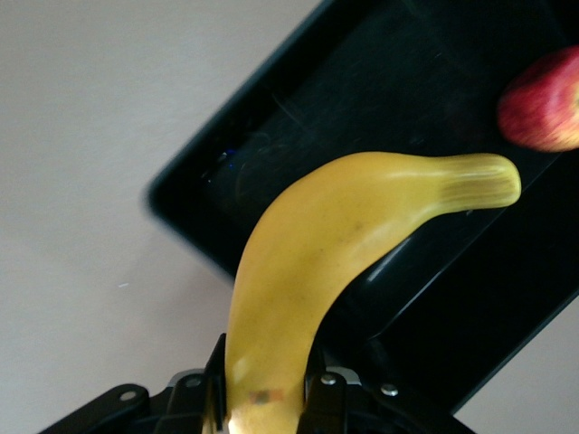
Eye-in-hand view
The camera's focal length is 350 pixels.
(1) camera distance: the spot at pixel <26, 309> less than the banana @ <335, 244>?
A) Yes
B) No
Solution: B
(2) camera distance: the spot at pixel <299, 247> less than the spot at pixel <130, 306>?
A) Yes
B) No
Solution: A
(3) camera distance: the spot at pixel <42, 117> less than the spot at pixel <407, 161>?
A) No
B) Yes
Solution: A
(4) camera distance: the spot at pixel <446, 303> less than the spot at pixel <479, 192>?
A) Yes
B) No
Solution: B
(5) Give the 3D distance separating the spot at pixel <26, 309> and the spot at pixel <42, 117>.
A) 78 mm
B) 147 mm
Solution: B
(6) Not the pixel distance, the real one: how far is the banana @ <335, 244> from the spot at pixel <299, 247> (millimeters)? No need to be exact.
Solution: 12 mm.
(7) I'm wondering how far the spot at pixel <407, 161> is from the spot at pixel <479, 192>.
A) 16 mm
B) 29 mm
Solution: B
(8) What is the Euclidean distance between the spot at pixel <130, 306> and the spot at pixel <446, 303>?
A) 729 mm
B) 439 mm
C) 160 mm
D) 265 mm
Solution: D
